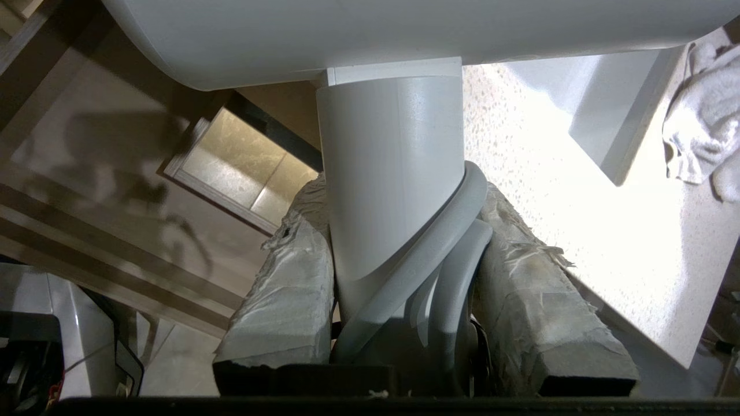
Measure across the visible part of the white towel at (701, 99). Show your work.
Real span ≈ 17.8 cm
Endpoints: (701, 44), (701, 182)
Span in pixels = 182 - 44 = 138 px
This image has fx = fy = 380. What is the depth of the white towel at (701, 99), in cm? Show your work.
Depth = focal length · real span / span in pixels = 380 · 17.8 / 138 = 49.0 cm
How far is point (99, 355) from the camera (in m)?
0.690
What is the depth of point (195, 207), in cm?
72.3
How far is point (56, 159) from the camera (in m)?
0.627
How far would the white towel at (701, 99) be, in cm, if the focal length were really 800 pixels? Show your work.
Depth = focal length · real span / span in pixels = 800 · 17.8 / 138 = 103.2 cm
